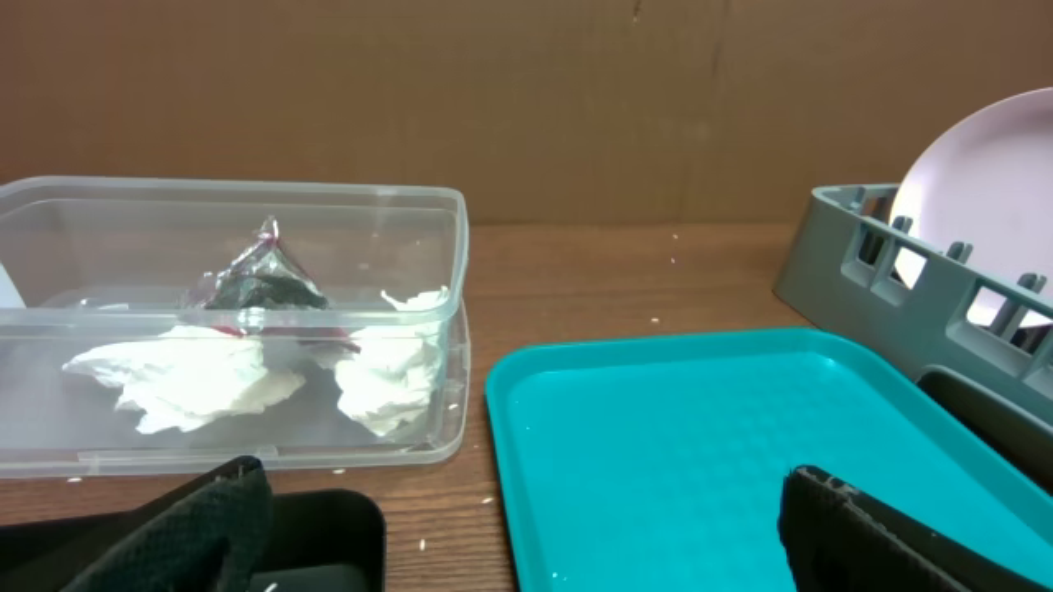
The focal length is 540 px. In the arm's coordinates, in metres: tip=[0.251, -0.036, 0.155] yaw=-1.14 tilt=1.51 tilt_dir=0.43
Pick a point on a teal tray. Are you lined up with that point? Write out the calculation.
Teal tray: at (655, 430)
Going straight down, the gripper lands: below the image
Error right in the image ≈ 0.094 m
Error up in the image ≈ 0.189 m
Image right, in the arm's axes = (cos(yaw), sin(yaw)) = (cos(-1.14), sin(-1.14)) = (0.418, -0.909)
Image up, in the arm's axes = (-sin(yaw), cos(yaw)) = (0.909, 0.418)
Move = error right × image right + error up × image up = 0.094 × (0.418, -0.909) + 0.189 × (0.909, 0.418) = (0.211, -0.006) m
New position = tip + move = (0.251, -0.036) + (0.211, -0.006) = (0.462, -0.042) m
Length of the move = √(0.211² + (-0.006)²) = 0.211 m
Lined up (within 0.02 m)? 0.211 ≥ 0.02, so no
